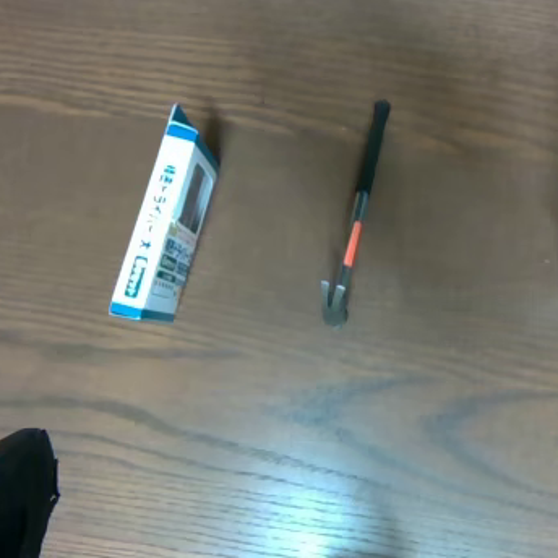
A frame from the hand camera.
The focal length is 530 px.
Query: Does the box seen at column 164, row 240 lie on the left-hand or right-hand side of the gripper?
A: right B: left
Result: B: left
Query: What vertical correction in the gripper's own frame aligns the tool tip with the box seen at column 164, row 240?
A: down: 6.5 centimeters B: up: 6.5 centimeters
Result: A: down: 6.5 centimeters
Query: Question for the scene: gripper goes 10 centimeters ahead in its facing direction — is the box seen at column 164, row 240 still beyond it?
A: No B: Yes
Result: B: Yes
